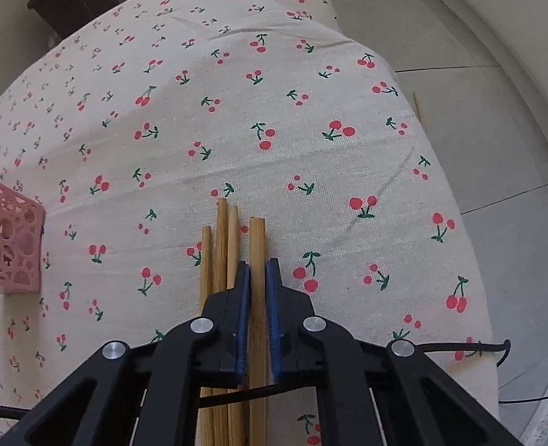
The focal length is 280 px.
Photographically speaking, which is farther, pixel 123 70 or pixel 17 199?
pixel 123 70

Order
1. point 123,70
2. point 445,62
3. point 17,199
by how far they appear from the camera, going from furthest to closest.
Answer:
point 445,62 > point 123,70 > point 17,199

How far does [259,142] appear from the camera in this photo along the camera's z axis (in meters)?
0.15

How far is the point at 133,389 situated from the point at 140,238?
96mm

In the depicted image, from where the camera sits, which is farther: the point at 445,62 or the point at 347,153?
the point at 445,62

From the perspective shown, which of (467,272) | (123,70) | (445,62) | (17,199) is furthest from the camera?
(445,62)

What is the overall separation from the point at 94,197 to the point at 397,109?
0.20m

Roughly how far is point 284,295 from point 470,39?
0.77 m

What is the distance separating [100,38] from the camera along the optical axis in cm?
21.2

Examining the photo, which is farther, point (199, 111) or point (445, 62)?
point (445, 62)

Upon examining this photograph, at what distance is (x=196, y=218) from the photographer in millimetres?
143

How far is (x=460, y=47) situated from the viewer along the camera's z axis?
0.46 metres

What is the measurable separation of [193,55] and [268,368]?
0.652 feet

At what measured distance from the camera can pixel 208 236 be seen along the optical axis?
136 mm

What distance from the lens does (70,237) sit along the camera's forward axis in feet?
0.50

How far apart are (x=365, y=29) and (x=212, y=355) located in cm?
67.2

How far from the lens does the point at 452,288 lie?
0.375ft

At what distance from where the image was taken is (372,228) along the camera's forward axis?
129mm

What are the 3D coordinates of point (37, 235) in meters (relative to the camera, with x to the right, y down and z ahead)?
(-0.172, 0.013, 0.154)

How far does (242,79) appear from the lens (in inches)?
6.41

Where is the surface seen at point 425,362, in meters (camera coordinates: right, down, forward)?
(0.044, 0.041, 0.066)

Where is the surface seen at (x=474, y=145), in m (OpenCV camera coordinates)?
(0.358, -0.128, 0.397)

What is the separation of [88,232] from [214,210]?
0.09 m
